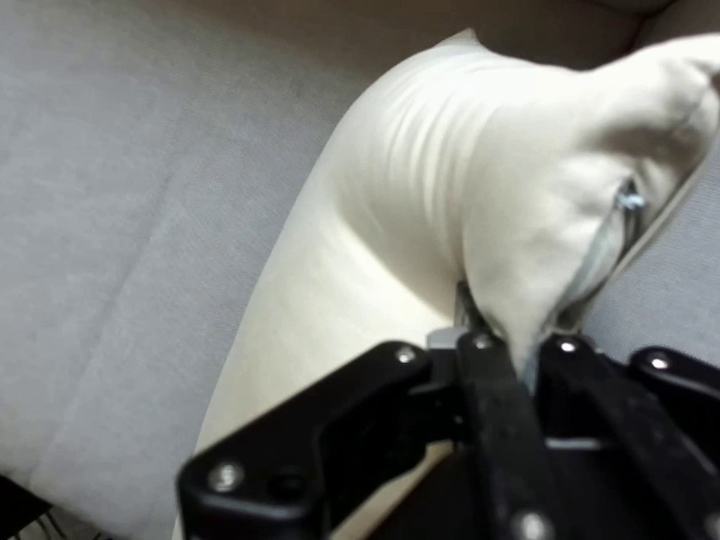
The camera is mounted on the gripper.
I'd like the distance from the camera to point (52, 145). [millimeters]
505 millimeters.
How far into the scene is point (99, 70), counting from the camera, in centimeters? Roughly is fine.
49 centimeters.
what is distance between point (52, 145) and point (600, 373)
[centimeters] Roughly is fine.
53 centimeters.
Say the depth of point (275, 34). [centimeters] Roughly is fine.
46 centimeters.
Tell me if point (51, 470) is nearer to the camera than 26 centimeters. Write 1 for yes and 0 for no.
0
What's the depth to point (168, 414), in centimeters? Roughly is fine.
50 centimeters.
